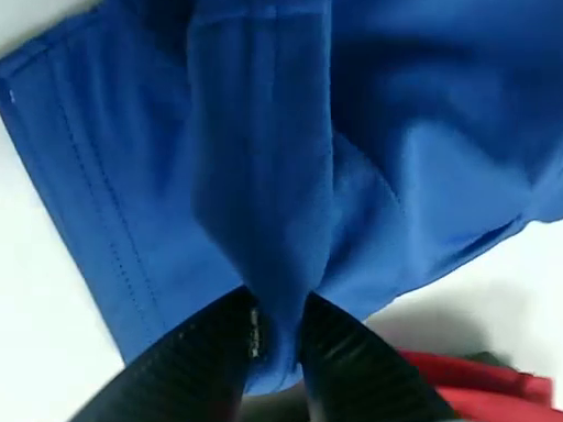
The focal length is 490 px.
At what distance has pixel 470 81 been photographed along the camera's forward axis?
172 mm

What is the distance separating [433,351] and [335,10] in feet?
0.509

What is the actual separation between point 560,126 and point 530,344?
12.4cm

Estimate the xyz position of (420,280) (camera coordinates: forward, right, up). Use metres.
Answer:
(0.196, 0.056, -0.028)

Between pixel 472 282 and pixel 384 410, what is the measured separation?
15.3 centimetres

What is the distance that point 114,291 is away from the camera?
0.177 meters

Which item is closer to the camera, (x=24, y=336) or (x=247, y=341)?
(x=247, y=341)

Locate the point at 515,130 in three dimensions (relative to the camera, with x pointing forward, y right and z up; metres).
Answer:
(0.174, 0.083, 0.029)

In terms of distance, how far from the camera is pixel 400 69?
166 millimetres

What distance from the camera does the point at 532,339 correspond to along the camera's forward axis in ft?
0.798

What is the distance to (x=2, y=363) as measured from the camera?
0.174 m

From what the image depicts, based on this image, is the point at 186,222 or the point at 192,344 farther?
the point at 186,222

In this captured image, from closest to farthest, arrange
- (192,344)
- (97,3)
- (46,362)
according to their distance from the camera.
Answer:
(192,344) < (97,3) < (46,362)

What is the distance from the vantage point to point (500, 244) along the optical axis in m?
0.220

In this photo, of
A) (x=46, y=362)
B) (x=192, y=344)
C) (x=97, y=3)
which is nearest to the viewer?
(x=192, y=344)

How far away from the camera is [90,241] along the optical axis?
0.557 ft

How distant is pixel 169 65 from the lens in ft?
0.526

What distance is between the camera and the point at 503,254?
22.2 centimetres

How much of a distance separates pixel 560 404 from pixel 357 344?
0.730ft

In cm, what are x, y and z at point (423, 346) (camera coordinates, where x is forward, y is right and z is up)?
(22.5, 6.6, -6.3)

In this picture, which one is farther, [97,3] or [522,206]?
[522,206]

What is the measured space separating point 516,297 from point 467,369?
0.056 metres
